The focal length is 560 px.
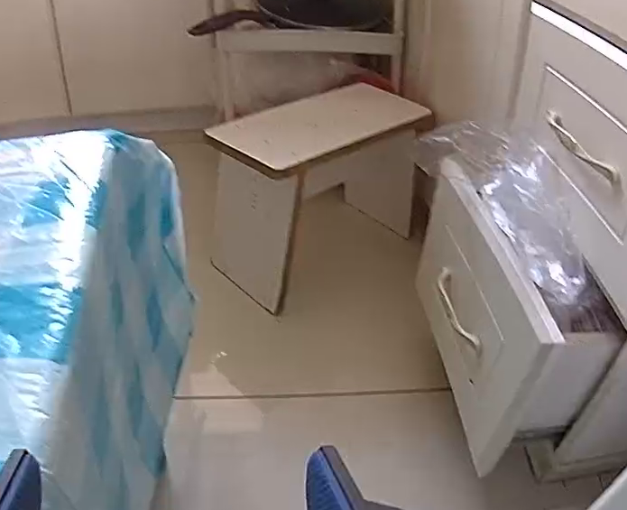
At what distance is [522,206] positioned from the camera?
1.889 ft

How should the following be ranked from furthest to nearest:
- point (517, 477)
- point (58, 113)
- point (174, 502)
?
1. point (58, 113)
2. point (517, 477)
3. point (174, 502)

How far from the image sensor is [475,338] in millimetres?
612

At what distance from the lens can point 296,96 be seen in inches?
44.31

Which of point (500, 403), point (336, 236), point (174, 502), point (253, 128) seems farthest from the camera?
point (336, 236)

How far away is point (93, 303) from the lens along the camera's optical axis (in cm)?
29.6

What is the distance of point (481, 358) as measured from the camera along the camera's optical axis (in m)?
0.606

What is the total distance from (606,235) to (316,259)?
583mm

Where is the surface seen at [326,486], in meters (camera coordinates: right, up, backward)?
(0.004, -0.046, -0.106)

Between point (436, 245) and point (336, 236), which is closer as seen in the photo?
point (436, 245)

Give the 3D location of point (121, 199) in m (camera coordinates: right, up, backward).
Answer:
(-0.145, 0.044, -0.407)

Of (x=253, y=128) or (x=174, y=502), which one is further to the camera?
(x=253, y=128)

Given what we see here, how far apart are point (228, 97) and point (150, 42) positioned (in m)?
0.292

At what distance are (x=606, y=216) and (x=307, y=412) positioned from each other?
46.5cm

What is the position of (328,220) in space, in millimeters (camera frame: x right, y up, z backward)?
(32, 68, -1107)

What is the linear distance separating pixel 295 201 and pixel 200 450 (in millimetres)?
362

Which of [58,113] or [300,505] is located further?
[58,113]

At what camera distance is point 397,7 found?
103.0cm

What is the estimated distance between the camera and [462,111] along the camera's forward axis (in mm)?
850

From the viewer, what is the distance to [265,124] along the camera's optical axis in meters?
0.848

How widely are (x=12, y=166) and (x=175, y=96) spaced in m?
0.994

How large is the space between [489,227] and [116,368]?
0.421 metres

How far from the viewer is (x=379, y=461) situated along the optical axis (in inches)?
27.12
